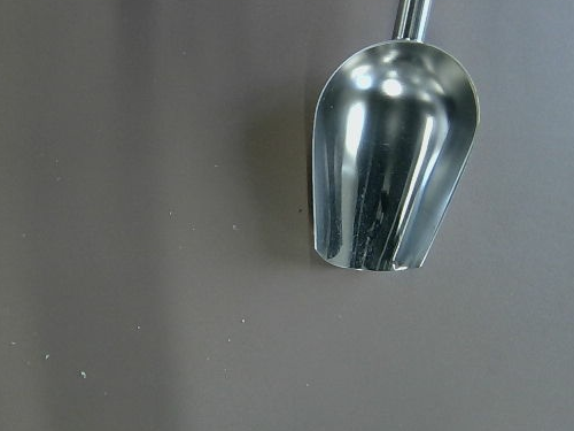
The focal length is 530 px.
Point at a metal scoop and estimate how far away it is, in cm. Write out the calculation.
Position in the image: (397, 107)
Edges: (340, 68), (478, 119)
Apparent span = √((478 - 340)² + (119 - 68)²) = 147 px
Actual span ≈ 8.7 cm
Depth = focal length × actual span / apparent span = 530 × 8.7 / 147 = 31.4 cm
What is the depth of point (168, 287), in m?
0.36
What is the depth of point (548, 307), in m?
0.36
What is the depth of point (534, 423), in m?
0.36
